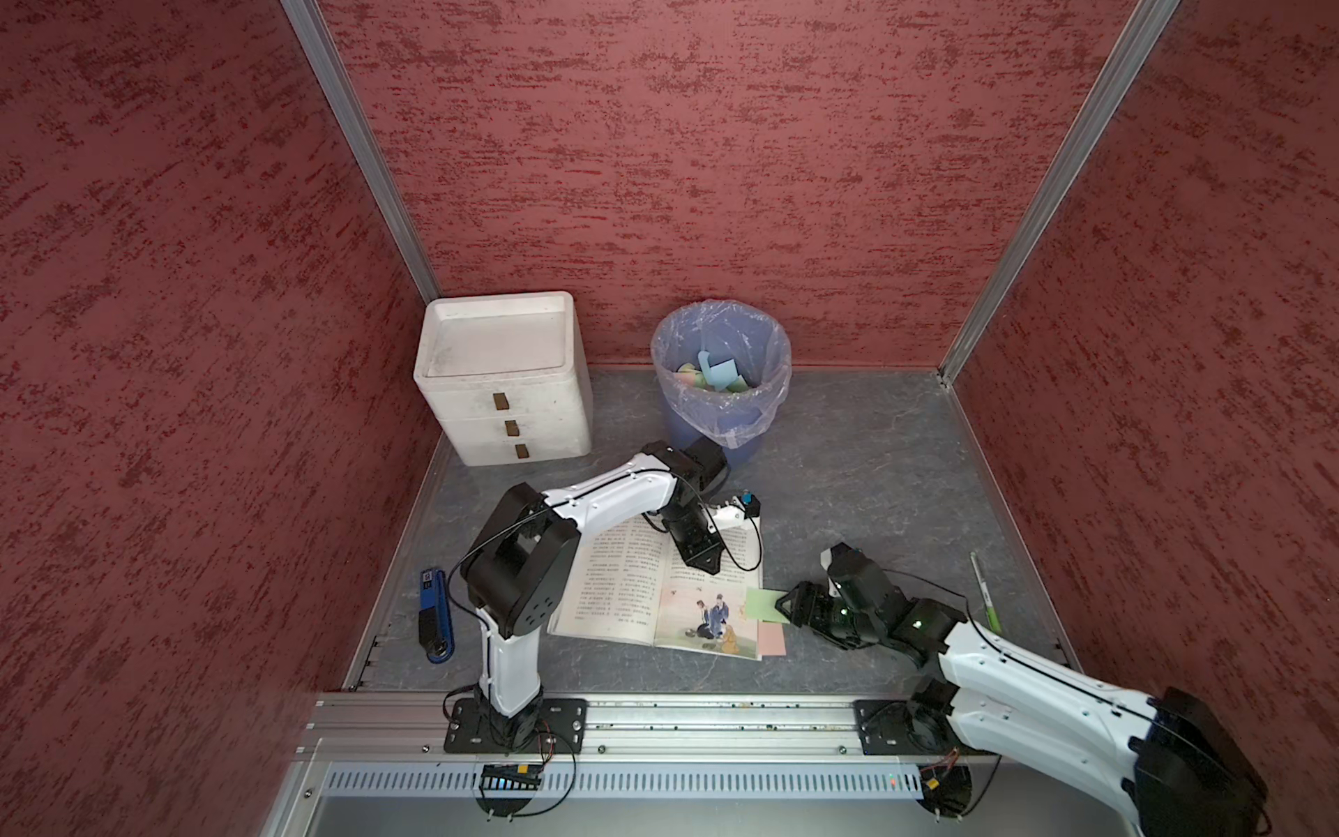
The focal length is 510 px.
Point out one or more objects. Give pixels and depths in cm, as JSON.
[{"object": "green white pen", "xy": [989, 610], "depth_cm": 86.4}, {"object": "discarded sticky notes in bin", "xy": [721, 374], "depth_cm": 103.1}, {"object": "white three-drawer cabinet", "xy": [507, 374], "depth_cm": 87.9}]
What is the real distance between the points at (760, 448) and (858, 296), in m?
0.40
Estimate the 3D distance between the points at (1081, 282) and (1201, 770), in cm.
73.1
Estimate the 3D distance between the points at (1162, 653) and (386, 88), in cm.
143.0
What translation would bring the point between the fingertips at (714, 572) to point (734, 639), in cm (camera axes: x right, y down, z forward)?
3.2, 10.1, -2.1
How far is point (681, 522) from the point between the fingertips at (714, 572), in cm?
15.2
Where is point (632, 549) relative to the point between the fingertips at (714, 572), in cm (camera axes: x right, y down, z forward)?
-14.2, -2.4, 5.7
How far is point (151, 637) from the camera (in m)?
0.53
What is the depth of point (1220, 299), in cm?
64.0
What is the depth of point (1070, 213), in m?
0.89
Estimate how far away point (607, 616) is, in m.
0.84
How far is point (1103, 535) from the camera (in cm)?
81.1
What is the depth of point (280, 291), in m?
0.70
